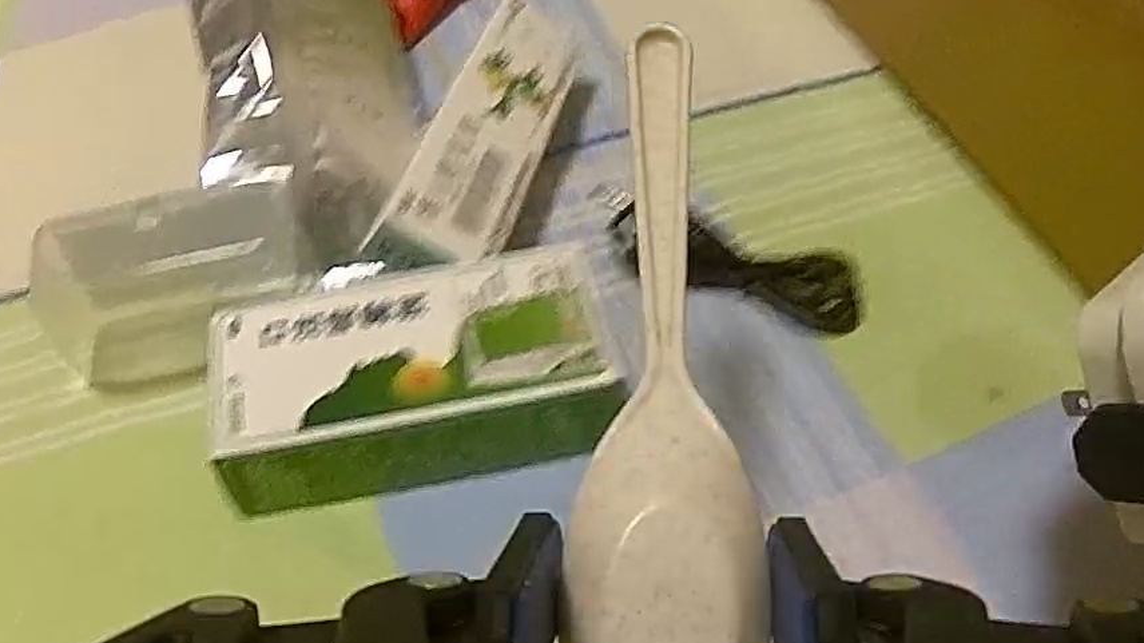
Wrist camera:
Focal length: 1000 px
(1) Give an estimate of the overall length of the green-printed slim box near <465, 369>.
A: 113 millimeters B: 182 millimeters
Solution: A
(2) Tell me which of the speckled off-white rice spoon and the green-printed slim box near <465, 369> is more distant from the lens.
A: the speckled off-white rice spoon B: the green-printed slim box
Solution: B
(3) Find the distance between the green-printed slim box near <465, 369> and the speckled off-white rice spoon near <666, 551>.
A: 581 millimeters B: 142 millimeters C: 1176 millimeters D: 287 millimeters
Solution: B
